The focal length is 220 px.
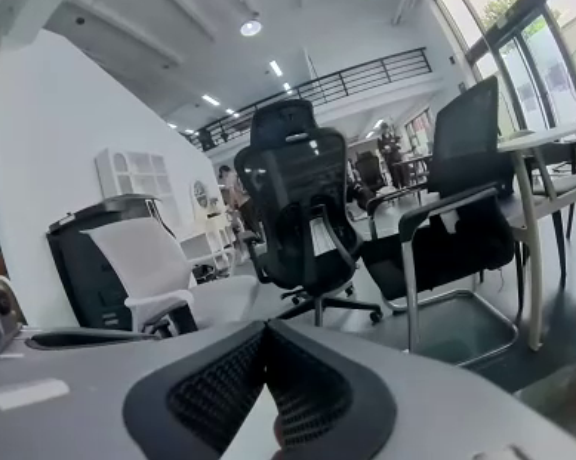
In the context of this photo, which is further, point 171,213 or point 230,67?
point 230,67

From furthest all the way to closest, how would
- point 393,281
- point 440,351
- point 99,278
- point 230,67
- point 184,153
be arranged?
point 230,67 > point 184,153 > point 99,278 > point 440,351 > point 393,281

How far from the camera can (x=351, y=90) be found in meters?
4.857

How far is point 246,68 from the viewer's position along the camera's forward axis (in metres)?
5.036

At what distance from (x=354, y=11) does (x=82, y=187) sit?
6.710 meters

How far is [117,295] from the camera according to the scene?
0.932m

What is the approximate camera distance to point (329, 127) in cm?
88.1

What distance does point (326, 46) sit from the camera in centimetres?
460.6

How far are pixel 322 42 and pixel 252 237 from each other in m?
5.989

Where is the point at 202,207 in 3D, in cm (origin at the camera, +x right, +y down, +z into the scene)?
(-153.9, -38.8, 381.0)

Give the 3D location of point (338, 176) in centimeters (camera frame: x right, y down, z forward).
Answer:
(22.4, -23.2, 96.1)

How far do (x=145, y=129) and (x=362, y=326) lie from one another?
3790 millimetres

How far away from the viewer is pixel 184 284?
1094mm

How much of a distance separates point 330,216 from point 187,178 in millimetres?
3380

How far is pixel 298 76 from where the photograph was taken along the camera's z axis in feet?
17.368

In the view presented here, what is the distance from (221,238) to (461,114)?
3463 mm

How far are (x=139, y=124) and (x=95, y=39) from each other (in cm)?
316.5

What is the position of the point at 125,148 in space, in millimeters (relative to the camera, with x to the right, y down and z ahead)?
(-2178, -1071, 2424)

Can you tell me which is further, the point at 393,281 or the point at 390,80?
the point at 390,80

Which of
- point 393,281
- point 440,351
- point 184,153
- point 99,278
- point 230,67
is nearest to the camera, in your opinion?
point 393,281

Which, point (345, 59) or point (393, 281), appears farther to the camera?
point (345, 59)

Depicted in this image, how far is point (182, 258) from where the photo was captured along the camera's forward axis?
3.742 ft

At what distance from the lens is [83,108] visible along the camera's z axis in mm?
1839
